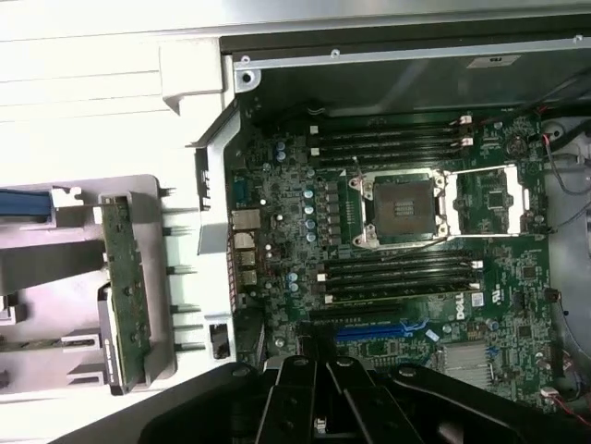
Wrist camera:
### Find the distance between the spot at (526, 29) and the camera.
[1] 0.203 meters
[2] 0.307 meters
[1] 0.203 meters

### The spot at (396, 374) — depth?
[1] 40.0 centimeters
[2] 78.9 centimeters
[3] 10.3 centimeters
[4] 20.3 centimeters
[3] 10.3 centimeters

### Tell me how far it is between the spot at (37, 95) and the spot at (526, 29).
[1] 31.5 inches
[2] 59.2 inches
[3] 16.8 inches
[3] 16.8 inches

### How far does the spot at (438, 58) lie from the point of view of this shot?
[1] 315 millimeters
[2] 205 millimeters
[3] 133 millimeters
[2] 205 millimeters

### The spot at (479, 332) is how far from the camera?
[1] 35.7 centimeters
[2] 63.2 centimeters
[1] 35.7 centimeters

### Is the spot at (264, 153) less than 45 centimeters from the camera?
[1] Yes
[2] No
[1] Yes

